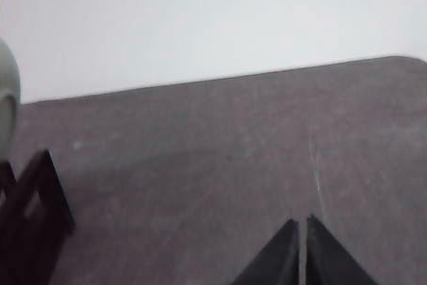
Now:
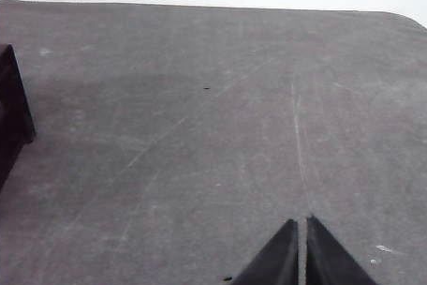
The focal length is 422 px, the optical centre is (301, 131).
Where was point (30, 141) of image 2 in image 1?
[71, 234]
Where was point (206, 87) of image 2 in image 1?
[228, 157]
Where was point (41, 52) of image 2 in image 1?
[75, 145]
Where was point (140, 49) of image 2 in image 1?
[165, 129]
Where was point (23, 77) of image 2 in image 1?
[60, 173]
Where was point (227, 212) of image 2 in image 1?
hidden
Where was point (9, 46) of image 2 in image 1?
[46, 152]
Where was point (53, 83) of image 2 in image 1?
[88, 174]
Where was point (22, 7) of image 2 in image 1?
[54, 105]
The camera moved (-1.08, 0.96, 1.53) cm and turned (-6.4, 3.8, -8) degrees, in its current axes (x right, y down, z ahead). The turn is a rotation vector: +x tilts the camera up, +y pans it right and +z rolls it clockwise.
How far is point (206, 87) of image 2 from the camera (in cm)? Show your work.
In image 1: (228, 157)
Lens distortion: small
With the camera's turn undone = (228, 157) rotated by (6.4, -3.8, 8) degrees = (199, 97)
Parallax in y = 97 − 87 = 10 px
Pixels from centre = 97 − 131 = -34 px
Depth = (focal length × move down − pixels from centre × move ahead) ÷ parallax = (422 × 0.96 − (-34) × 1.53) ÷ 10 = (405.12 − (-52.02)) ÷ 10 = 457.14 ÷ 10 = 45.7 cm
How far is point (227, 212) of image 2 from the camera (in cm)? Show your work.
In image 1: hidden, so can't triangulate
Depth ≈ 30.1 cm
